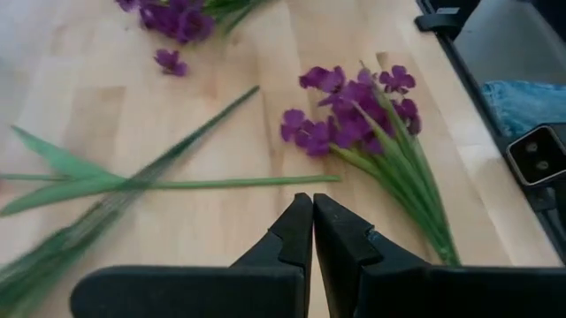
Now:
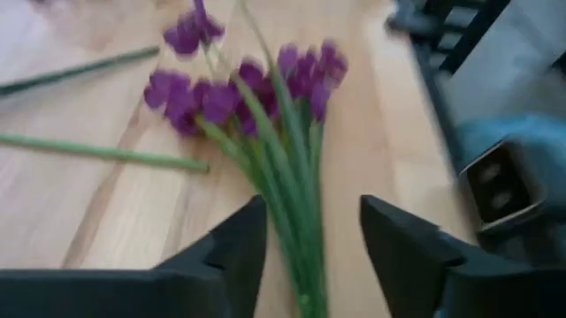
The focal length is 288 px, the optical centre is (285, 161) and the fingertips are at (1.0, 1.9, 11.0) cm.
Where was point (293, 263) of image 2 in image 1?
[432, 230]
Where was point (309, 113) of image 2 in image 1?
[412, 128]
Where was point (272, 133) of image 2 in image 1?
[398, 150]
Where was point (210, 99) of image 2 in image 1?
[342, 131]
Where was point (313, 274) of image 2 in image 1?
[446, 235]
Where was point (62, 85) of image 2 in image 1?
[207, 132]
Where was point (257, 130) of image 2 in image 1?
[383, 149]
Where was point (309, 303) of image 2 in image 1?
[448, 252]
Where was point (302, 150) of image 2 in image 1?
[417, 158]
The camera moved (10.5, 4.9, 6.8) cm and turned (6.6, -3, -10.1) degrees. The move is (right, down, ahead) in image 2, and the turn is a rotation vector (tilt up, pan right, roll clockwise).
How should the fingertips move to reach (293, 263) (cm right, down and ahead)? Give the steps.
Match in image 1: (432, 230)
Lens distortion: small
Without the rotation = (432, 230) rotated by (-6.6, 3, 10.1) degrees = (439, 297)
Parallax in x = 439 - 293 = 146 px
Pixels from centre = 439 - 285 = 154 px
Depth = (focal length * move right - pixels from centre * move ahead) / parallax = (288 * 10.5 - 154 * 6.8) / 146 = (3024 - 1047.2) / 146 = 1976.8 / 146 = 13.5 cm
Right of the camera = (x - centre x) * depth / focal length = (293 - 285) * 13.5 / 288 = 0.4 cm
Down from the camera = (y - centre y) * depth / focal length = (263 - 161) * 13.5 / 288 = 4.8 cm
Offset = (right, down, depth) - fingertips = (0.4, 4.8, 13.5) - (1.0, 1.9, 11.0) = (-0.6, 2.9, 2.5) cm
Between the fingers? no
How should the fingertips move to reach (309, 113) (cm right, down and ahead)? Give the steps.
Match in image 1: (412, 128)
Lens distortion: small
Without the rotation = (412, 128) rotated by (-6.6, 3, 10.1) degrees = (431, 185)
Parallax in x = 431 - 309 = 122 px
Pixels from centre = 431 - 285 = 146 px
Depth = (focal length * move right - pixels from centre * move ahead) / parallax = (288 * 10.5 - 146 * 6.8) / 122 = (3024 - 992.8) / 122 = 2031.2 / 122 = 16.6 cm
Right of the camera = (x - centre x) * depth / focal length = (309 - 285) * 16.6 / 288 = 1.4 cm
Down from the camera = (y - centre y) * depth / focal length = (113 - 161) * 16.6 / 288 = -2.8 cm
Offset = (right, down, depth) - fingertips = (1.4, -2.8, 16.6) - (1.0, 1.9, 11.0) = (0.4, -4.7, 5.6) cm
Between the fingers? no
